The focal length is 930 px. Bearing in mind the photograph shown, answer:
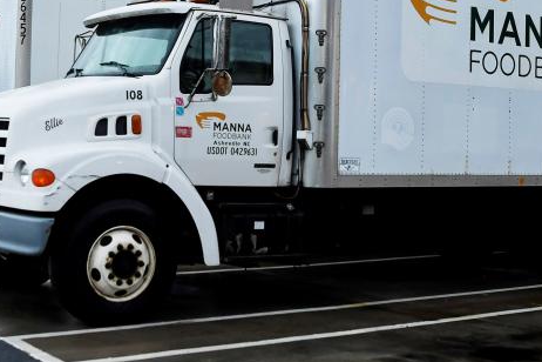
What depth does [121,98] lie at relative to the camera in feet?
26.2

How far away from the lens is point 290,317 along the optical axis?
8609 mm

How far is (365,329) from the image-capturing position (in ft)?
26.7

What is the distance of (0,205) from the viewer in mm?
7760

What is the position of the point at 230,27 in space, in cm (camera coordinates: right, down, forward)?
(-37, -139, 839)

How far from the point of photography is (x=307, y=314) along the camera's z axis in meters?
8.81

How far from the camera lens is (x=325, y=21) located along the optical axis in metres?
8.78

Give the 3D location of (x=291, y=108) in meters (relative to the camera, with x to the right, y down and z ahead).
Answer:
(0.20, -0.69, 8.92)

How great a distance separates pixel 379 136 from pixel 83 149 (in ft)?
10.1

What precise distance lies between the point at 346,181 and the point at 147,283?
2.27 metres

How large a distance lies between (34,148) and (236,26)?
2.21 meters

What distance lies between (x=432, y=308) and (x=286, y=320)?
167cm

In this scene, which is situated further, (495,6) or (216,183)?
(495,6)

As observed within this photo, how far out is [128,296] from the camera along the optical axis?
7.85m

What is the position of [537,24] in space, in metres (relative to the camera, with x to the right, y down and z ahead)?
(3.06, -1.80, 10.69)

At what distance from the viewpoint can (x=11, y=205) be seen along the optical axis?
7.60 m

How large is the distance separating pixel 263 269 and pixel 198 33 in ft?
14.3

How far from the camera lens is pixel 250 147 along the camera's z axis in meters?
8.69

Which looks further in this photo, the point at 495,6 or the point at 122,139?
the point at 495,6

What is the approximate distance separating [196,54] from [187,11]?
1.37 ft
